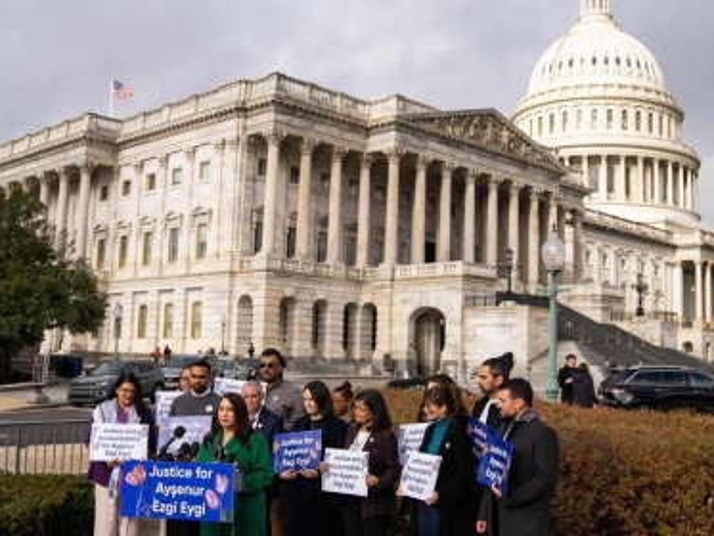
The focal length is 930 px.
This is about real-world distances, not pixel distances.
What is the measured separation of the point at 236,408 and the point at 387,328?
165 feet

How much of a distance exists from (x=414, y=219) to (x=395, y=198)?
2.47m

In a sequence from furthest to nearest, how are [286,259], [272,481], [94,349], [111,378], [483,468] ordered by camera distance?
[94,349], [286,259], [111,378], [272,481], [483,468]

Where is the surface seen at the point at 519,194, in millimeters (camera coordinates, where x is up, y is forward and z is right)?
(5733, 71110, 12625)

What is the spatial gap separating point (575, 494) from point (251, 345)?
137ft

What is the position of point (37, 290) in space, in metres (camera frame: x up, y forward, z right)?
(-1.00, 43.61, -14.41)

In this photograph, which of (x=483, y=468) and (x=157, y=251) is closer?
(x=483, y=468)

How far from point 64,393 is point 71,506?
107 feet

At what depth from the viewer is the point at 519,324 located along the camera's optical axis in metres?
52.1

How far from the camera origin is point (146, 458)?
9233 mm

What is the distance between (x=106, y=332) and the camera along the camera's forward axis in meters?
66.5

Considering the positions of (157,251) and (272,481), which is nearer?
(272,481)

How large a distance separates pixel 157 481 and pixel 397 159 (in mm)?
53094

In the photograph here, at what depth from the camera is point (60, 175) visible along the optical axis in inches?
2755

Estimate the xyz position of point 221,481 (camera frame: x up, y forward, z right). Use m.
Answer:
(-1.78, 7.85, -1.12)

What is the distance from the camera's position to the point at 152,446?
9557 millimetres

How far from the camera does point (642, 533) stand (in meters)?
9.15

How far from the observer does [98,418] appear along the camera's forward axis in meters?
9.54

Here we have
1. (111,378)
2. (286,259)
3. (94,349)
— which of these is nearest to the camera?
(111,378)

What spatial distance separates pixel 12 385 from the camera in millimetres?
43716

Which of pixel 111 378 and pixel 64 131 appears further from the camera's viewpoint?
pixel 64 131

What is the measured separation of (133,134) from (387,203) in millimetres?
18820

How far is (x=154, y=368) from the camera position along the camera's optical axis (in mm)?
35814
